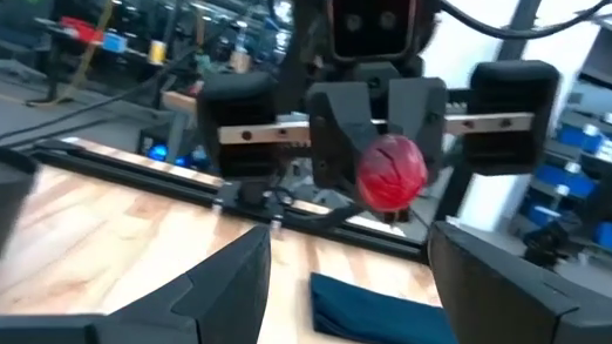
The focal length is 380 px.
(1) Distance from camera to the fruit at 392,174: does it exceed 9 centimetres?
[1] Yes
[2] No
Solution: 1
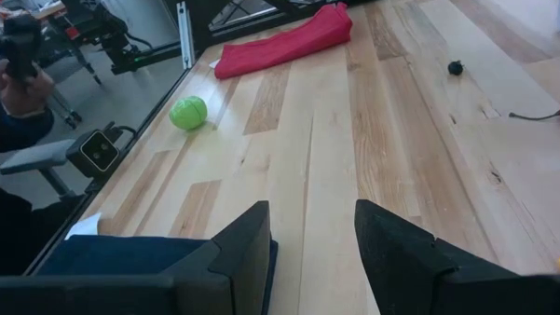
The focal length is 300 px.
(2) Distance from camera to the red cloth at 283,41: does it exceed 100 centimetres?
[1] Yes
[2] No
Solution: 2
